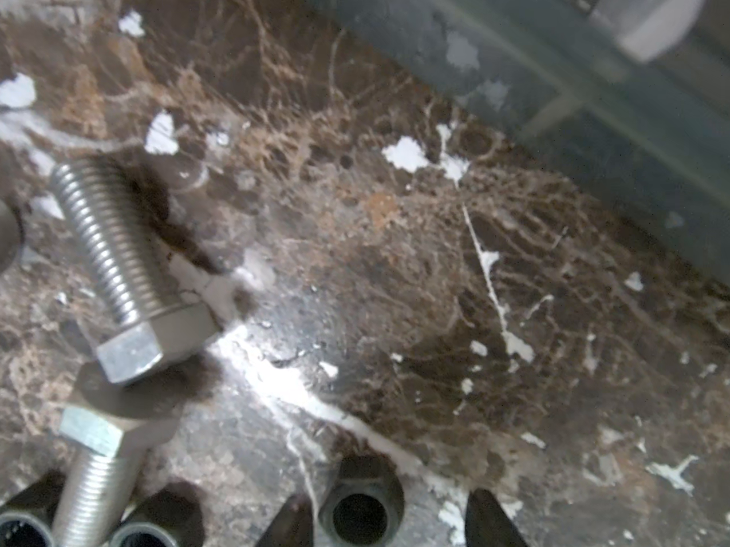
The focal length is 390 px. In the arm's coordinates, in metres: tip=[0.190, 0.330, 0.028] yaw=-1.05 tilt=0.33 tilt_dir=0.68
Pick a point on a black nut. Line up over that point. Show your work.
Black nut: pixel (359, 515)
Going straight down, the gripper lands at: (388, 492)
Error right in the image ≈ -0.009 m
Error up in the image ≈ -0.009 m
Image right, in the arm's axes = (cos(yaw), sin(yaw)) = (cos(-1.05), sin(-1.05)) = (0.498, -0.867)
Image up, in the arm's axes = (-sin(yaw), cos(yaw)) = (0.867, 0.498)
Move = error right · image right + error up · image up = -0.009 · (0.498, -0.867) + (-0.009) · (0.867, 0.498) = (-0.012, 0.003) m
Target = tip + move = (0.190, 0.330) + (-0.012, 0.003) = (0.178, 0.333) m
Distance to move = √((-0.012)² + 0.003²) = 0.012 m
Lined up before moving (within 0.02 m)? 0.012 < 0.02, so yes
